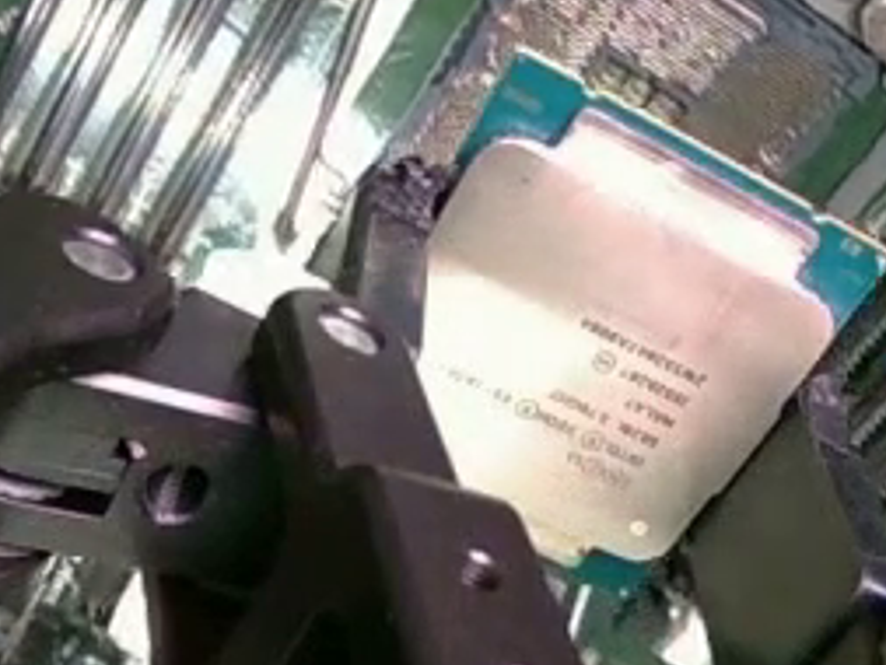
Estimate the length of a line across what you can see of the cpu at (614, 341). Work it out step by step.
True size ≈ 4.3 cm
Edges: (429, 233), (764, 429)
Size in the image = √((764 - 429)² + (429 - 233)²) = 388 px
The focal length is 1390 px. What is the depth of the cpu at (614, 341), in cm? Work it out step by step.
Distance = focal length · true size / size in the image = 1390 · 4.3 / 388 = 15.4 cm
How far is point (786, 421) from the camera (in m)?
0.151
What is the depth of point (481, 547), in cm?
8.8
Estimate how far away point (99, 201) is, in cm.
20.1
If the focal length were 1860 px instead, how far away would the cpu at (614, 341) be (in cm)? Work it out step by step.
Distance = focal length · true size / size in the image = 1860 · 4.3 / 388 = 20.6 cm
